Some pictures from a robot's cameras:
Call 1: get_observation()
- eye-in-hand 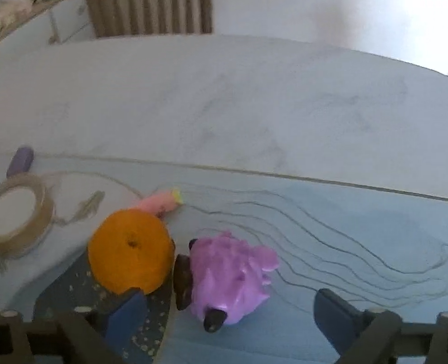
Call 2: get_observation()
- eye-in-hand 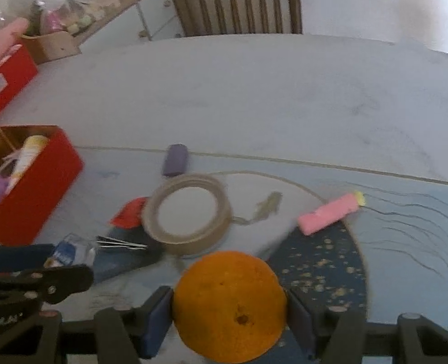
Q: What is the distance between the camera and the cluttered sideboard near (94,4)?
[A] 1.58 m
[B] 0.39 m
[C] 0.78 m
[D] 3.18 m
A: C
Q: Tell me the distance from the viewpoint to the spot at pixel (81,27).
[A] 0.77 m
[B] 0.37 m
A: A
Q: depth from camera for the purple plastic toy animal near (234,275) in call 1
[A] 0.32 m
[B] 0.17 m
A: B
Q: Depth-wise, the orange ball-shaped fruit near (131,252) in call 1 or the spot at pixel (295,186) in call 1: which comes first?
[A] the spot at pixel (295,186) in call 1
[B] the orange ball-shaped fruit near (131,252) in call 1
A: B
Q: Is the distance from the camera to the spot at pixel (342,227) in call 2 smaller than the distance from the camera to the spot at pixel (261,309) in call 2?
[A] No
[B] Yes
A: A
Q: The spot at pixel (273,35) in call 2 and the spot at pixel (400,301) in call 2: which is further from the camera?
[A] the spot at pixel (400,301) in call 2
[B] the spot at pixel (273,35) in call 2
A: B
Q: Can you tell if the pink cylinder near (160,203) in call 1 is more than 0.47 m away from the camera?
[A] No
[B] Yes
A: A
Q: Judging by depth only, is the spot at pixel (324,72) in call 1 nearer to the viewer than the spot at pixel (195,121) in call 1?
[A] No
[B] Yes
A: A
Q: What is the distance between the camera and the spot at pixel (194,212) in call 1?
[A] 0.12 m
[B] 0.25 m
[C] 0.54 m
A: B
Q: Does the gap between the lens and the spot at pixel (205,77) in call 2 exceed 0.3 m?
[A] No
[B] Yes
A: B
